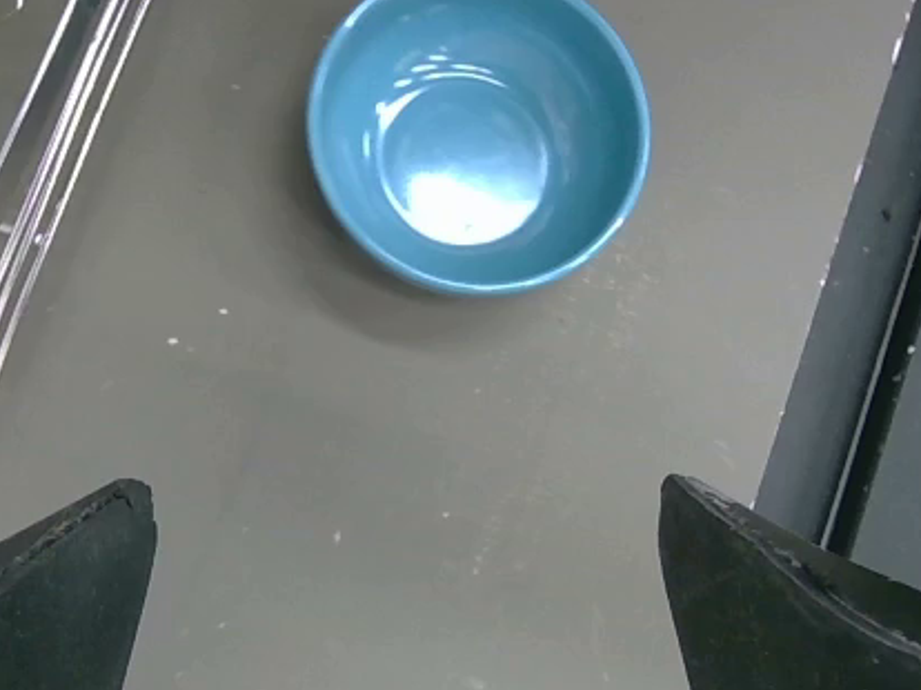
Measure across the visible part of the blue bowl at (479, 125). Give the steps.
Real size ≈ 11.6 cm
Opposite edges: (308, 127), (648, 127)
Apparent size = 648 - 308 = 340 px
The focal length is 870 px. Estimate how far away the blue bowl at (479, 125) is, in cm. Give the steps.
Depth = focal length · real size / apparent size = 870 · 11.6 / 340 = 29.7 cm
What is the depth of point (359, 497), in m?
0.318
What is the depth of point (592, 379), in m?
0.330
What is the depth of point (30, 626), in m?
0.101
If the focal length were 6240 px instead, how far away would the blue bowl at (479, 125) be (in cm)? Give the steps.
Depth = focal length · real size / apparent size = 6240 · 11.6 / 340 = 212.9 cm
